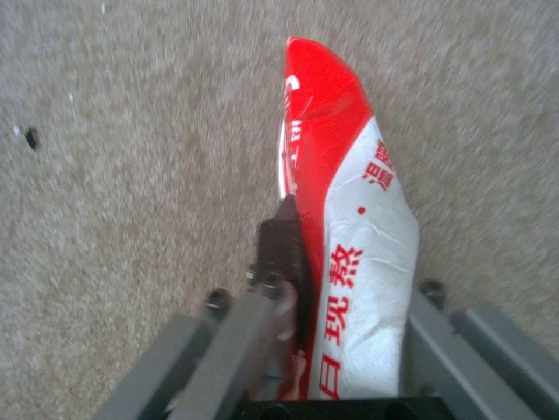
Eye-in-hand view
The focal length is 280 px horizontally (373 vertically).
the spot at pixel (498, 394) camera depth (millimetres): 62
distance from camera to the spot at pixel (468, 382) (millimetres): 64
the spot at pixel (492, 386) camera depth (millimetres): 63
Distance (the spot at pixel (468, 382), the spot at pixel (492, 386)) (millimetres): 5
